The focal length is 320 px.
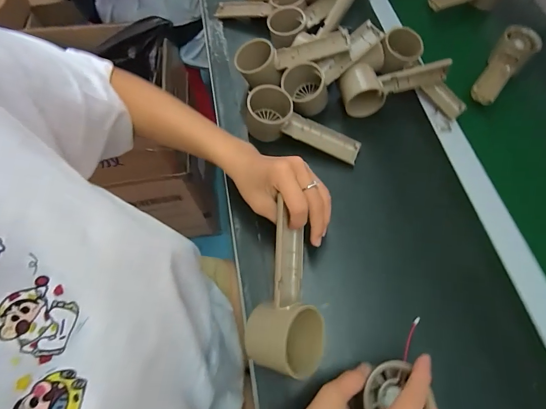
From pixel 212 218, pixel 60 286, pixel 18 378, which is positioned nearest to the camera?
pixel 18 378

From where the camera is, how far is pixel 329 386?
0.275 m

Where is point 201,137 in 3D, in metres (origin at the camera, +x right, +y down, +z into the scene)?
(-0.078, -0.077, 0.365)

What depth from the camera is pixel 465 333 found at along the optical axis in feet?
1.252

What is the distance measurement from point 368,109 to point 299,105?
0.101 metres

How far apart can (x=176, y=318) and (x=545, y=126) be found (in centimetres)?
68.5

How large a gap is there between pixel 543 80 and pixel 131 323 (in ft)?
2.436

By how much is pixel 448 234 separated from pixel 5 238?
0.431m

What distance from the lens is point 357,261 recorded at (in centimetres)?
44.9

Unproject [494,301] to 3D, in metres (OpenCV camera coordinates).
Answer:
(0.268, 0.116, 0.373)

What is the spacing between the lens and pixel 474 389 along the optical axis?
35.6 cm

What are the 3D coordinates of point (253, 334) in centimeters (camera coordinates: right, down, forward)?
(-1.5, 11.8, 31.2)

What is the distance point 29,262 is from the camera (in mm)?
184

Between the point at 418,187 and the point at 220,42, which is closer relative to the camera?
the point at 418,187

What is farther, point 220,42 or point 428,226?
point 220,42

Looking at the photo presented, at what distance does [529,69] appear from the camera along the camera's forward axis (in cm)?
55.6

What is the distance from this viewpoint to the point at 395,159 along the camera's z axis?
1.438 feet

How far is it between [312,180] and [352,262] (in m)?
0.187

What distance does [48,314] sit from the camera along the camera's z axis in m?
0.187

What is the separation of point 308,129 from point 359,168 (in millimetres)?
93

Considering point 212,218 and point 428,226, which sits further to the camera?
point 212,218

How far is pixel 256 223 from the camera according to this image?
1.298ft

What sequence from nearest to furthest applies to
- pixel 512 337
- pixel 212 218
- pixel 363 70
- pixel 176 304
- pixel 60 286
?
pixel 60 286 < pixel 176 304 < pixel 512 337 < pixel 363 70 < pixel 212 218
